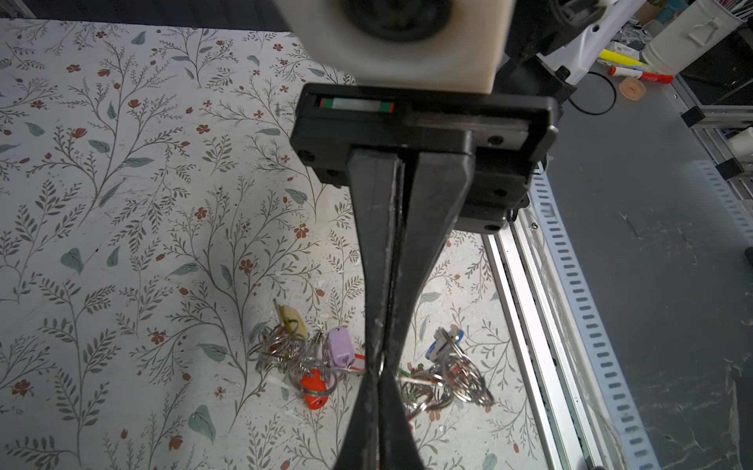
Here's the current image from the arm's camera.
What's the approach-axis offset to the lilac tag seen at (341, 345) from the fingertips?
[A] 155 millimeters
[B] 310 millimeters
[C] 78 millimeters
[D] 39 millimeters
A
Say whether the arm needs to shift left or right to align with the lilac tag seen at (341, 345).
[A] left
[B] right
A
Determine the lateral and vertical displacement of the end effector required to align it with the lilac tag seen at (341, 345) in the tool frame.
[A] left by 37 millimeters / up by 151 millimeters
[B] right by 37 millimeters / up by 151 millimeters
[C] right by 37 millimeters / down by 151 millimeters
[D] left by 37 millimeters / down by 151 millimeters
D
